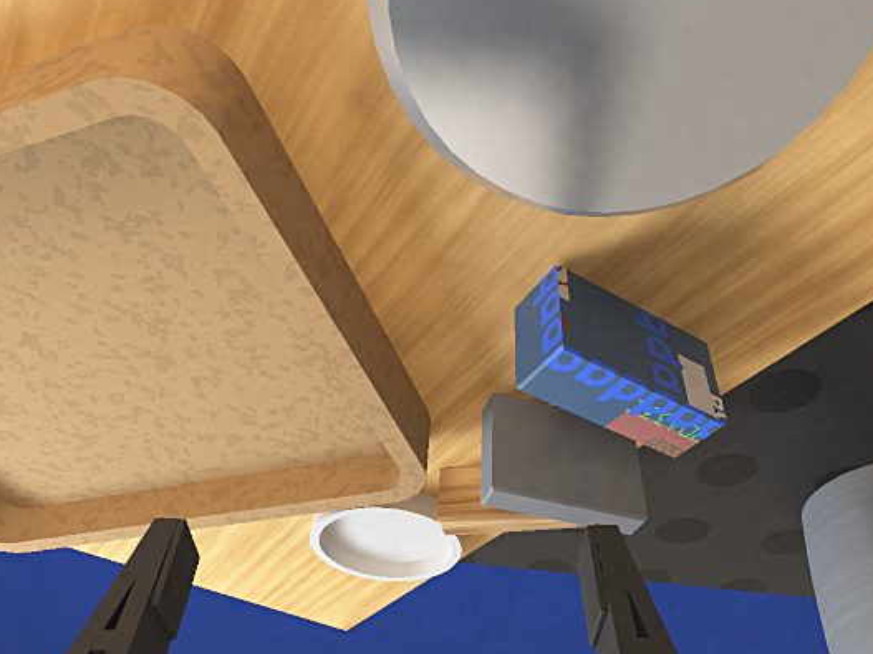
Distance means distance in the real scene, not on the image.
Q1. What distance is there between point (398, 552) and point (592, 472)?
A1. 0.12 meters

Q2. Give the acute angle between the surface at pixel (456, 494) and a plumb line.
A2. 0°

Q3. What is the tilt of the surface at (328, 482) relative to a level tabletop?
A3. 90°

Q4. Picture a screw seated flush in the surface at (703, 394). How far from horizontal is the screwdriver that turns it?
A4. 0°

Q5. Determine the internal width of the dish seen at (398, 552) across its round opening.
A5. 0.06 meters

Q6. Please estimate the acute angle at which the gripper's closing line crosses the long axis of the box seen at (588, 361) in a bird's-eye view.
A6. 30°

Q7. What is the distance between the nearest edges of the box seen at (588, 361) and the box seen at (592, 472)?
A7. 0.02 meters

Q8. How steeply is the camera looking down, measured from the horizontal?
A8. 45°

